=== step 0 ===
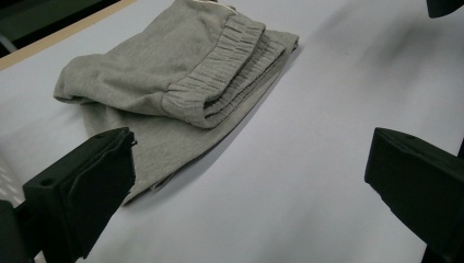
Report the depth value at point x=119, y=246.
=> ~164mm
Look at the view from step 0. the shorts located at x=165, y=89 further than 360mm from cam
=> no
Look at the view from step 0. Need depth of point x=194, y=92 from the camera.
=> ~197mm
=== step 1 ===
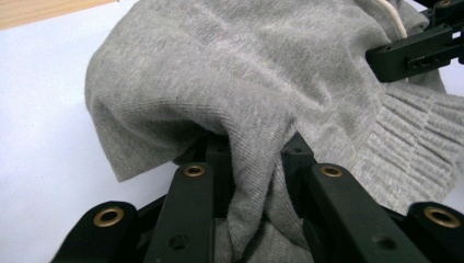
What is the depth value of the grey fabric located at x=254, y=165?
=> ~77mm
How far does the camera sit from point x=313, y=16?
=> ~129mm
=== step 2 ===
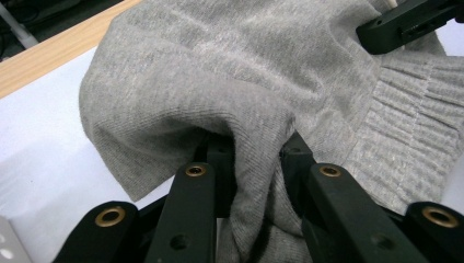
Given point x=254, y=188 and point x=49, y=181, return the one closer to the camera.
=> point x=254, y=188
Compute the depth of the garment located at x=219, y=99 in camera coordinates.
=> ~79mm
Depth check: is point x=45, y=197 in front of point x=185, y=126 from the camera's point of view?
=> no
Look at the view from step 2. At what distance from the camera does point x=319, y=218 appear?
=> ~71mm
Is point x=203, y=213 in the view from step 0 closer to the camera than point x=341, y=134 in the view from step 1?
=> no
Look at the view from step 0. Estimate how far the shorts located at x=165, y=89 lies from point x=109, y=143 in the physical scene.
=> ~136mm
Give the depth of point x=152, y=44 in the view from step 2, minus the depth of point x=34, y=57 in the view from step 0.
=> -251mm
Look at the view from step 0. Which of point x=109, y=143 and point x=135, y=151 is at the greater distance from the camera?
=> point x=135, y=151
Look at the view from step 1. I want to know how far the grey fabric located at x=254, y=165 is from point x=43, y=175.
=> ~154mm
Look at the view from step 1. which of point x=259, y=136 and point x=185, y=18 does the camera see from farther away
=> point x=185, y=18
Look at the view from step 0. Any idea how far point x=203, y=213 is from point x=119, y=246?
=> ~61mm
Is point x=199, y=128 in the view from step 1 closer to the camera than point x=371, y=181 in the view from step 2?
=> yes
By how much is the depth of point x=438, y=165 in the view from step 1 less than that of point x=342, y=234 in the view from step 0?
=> 28mm
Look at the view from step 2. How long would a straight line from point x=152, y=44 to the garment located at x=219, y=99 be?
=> ~42mm
